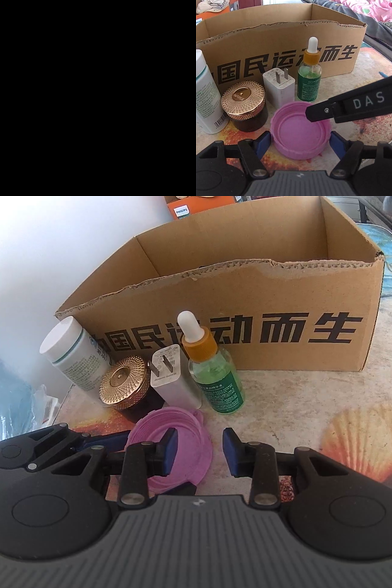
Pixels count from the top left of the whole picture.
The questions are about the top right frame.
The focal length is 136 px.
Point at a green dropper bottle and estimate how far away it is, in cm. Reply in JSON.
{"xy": [310, 76], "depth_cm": 17.6}
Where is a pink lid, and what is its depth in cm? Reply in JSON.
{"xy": [300, 132], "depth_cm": 15.4}
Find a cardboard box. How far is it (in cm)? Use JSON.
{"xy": [281, 38], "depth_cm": 16.2}
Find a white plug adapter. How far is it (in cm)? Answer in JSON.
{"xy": [280, 86], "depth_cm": 16.6}
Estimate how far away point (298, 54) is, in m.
0.19
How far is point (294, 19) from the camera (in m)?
0.34
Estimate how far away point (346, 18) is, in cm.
23.0
